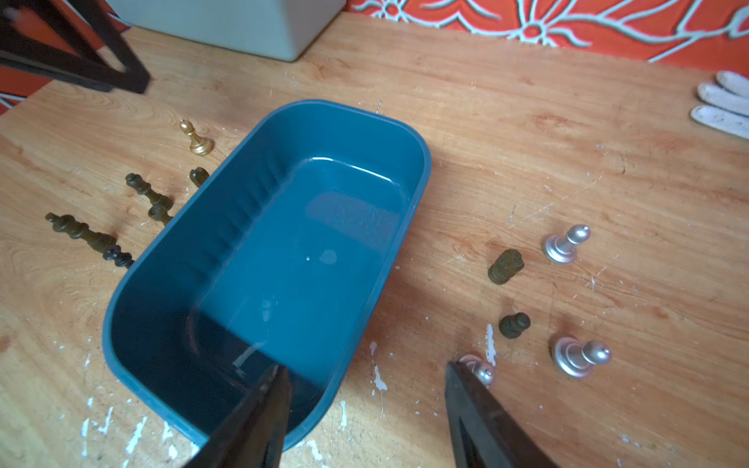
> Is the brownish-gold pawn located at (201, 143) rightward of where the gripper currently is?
no
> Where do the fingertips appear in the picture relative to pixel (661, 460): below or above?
The fingertips appear above pixel (661, 460) in the picture.
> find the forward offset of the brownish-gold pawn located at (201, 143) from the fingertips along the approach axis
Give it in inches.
Looks like 10.9 inches.
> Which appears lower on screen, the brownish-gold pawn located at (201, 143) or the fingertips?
In the image, the fingertips appear lower than the brownish-gold pawn located at (201, 143).
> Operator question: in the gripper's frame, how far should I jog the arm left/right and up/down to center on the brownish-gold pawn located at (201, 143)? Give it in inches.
Move the gripper 8.4 inches to the left and 1.1 inches up.
